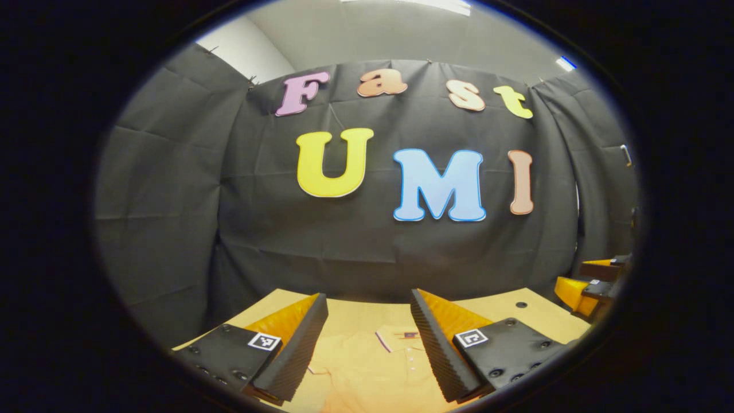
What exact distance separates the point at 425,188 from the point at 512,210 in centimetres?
43.0

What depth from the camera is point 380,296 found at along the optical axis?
28.80 inches

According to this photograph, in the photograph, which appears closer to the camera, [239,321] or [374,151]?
[239,321]

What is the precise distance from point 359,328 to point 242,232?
0.765 metres

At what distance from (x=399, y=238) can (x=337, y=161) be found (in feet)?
1.529

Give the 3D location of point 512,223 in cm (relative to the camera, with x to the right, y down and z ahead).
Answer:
(65.5, 6.3, 63.7)

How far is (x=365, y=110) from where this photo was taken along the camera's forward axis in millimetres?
780

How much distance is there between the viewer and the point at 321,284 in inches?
30.02

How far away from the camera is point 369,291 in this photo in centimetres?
73.9

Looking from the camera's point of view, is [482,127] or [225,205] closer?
[482,127]

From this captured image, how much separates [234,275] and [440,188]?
119.3 cm

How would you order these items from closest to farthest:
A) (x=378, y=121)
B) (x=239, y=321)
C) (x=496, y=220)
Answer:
(x=239, y=321) → (x=496, y=220) → (x=378, y=121)

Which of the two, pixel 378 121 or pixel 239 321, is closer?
pixel 239 321

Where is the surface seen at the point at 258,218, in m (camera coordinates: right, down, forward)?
(-0.536, 0.043, 0.792)

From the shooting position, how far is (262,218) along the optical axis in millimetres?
790

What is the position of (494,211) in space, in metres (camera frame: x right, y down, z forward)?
(0.554, 0.004, 0.660)

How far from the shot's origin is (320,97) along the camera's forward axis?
2.662 ft

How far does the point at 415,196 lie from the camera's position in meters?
0.721

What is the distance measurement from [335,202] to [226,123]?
3.580ft

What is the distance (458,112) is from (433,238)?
2.331ft

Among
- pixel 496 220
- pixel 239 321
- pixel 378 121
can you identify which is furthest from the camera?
pixel 378 121

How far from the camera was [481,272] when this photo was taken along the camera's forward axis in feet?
2.168

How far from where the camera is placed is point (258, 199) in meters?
0.797
